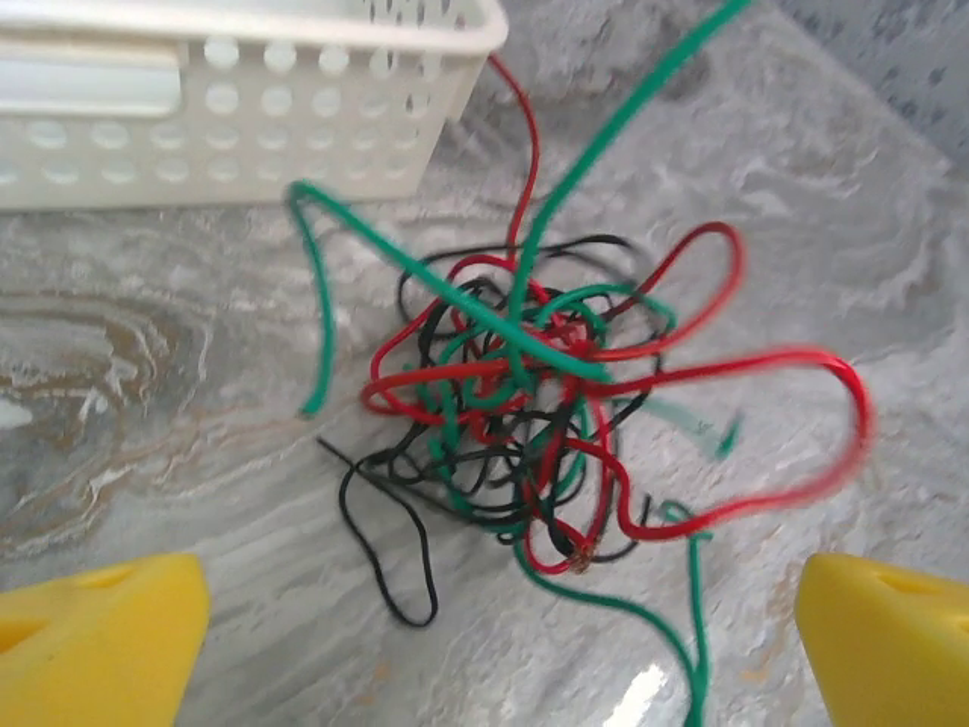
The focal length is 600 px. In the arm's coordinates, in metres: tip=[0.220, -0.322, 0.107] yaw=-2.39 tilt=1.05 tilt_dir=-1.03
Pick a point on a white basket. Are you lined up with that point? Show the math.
White basket: pixel (140, 102)
Spot straight below the gripper: (388, 652)
Offset right in the picture: about -0.091 m
Offset up in the picture: about 0.122 m
Picture right, in the arm's axes = (cos(yaw), sin(yaw)) = (cos(-2.39), sin(-2.39)) = (-0.731, -0.683)
Picture up, in the arm's axes = (-sin(yaw), cos(yaw)) = (0.683, -0.731)
Move = offset right * picture right + offset up * picture up = -0.091 * (-0.731, -0.683) + 0.122 * (0.683, -0.731) = (0.150, -0.027) m
Goal = tip + move = (0.220, -0.322) + (0.150, -0.027) = (0.370, -0.349) m
Length of the move = sqrt(0.150^2 + (-0.027)^2) = 0.152 m
Lined up (within 0.02 m)? 0.152 >= 0.02, so no
